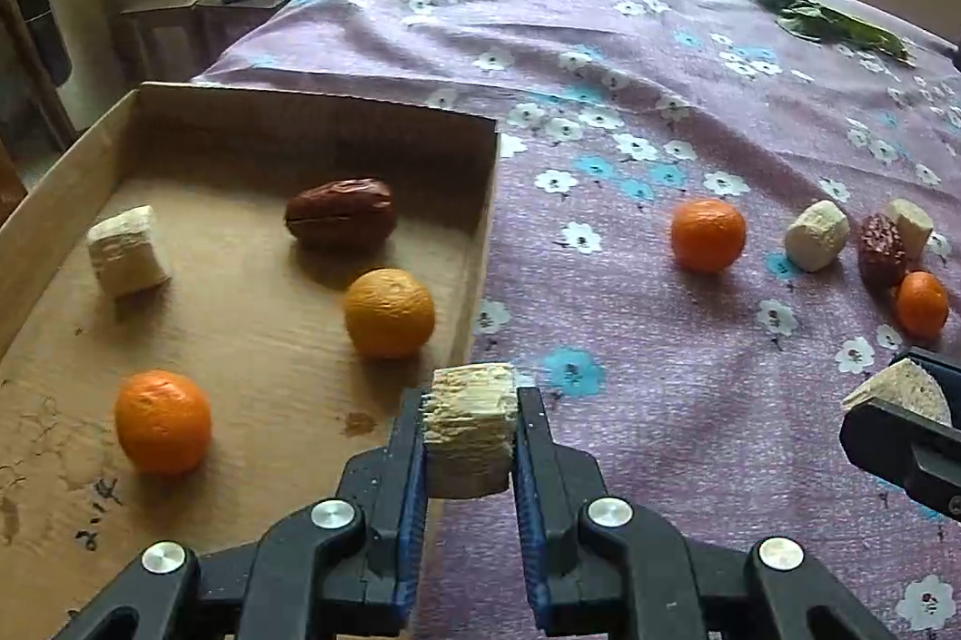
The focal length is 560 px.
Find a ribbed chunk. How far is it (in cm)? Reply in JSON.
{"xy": [470, 428], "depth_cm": 10.3}
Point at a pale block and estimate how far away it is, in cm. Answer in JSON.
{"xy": [128, 251], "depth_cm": 19.1}
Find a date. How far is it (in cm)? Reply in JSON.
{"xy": [341, 212], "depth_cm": 22.5}
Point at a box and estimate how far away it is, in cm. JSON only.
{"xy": [310, 124], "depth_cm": 26.7}
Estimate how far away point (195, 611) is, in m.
0.062
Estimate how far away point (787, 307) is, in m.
0.232
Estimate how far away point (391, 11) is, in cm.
41.8
